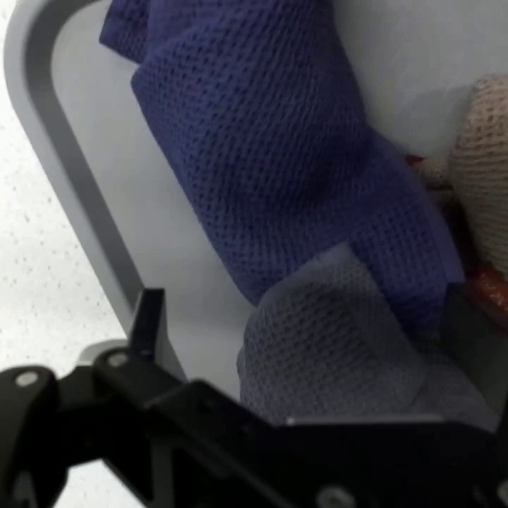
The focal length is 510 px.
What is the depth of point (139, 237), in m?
0.32
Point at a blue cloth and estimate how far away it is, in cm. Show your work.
Pixel: (302, 185)
Edges: (193, 209), (364, 116)
Size in the image = sqrt((364 - 193)^2 + (209 - 116)^2) = 195 px
True size ≈ 8.7 cm
Depth = focal length * true size / size in the image = 510 * 8.7 / 195 = 22.8 cm
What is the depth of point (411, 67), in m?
0.27
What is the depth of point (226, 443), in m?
0.08
